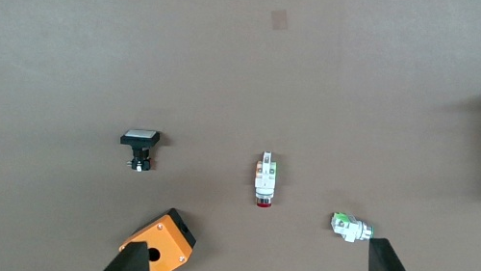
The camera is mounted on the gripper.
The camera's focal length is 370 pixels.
Along the gripper's pointing direction, the red button lies ahead of the fingertips by 39 cm.
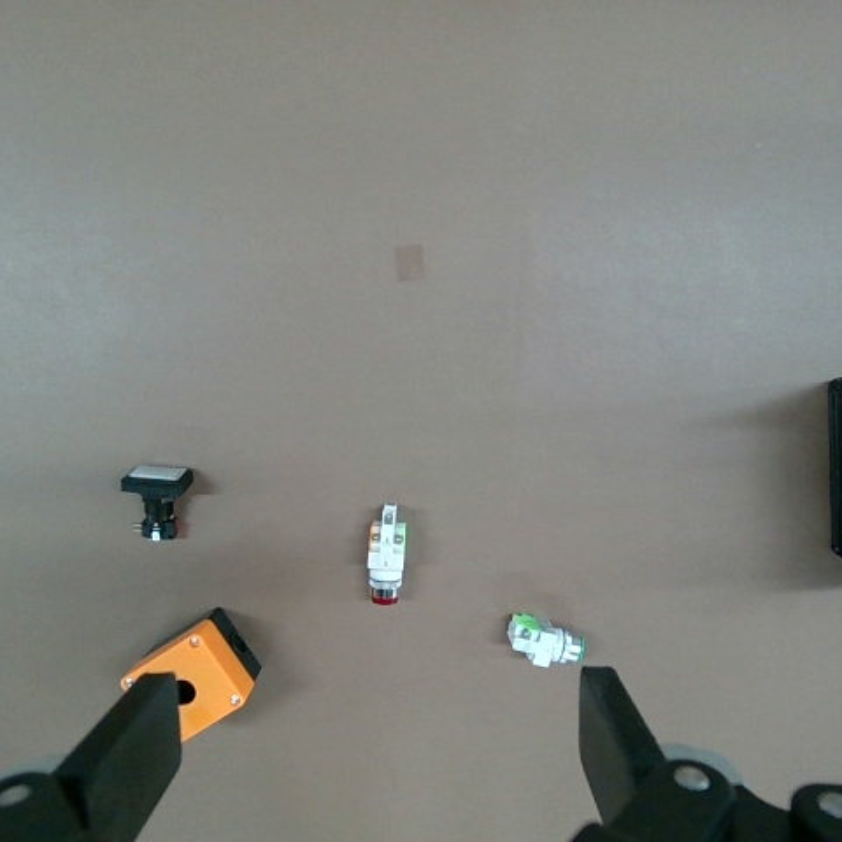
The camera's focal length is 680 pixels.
Along the gripper's pointing direction, the red button lies ahead of the fingertips by 39 cm.
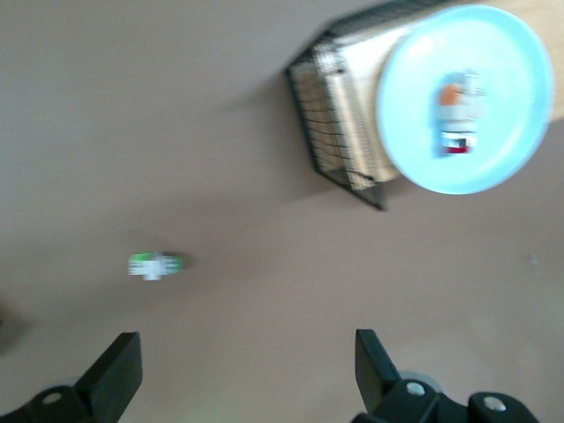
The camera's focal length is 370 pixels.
Along the gripper's pointing direction, the plate at pixel (412, 114) lies ahead of the fingertips by 22 cm.
